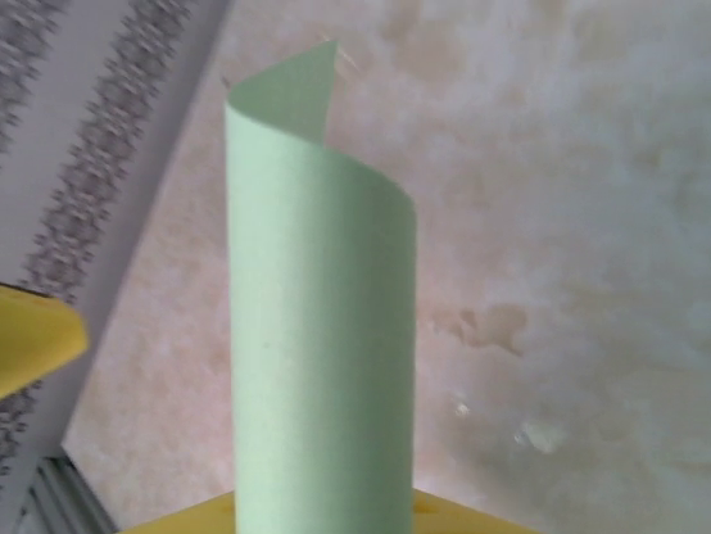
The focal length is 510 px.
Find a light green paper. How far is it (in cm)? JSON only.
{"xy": [321, 230], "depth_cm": 5.5}
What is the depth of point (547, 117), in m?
0.293
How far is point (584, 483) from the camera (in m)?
0.225
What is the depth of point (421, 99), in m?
0.368
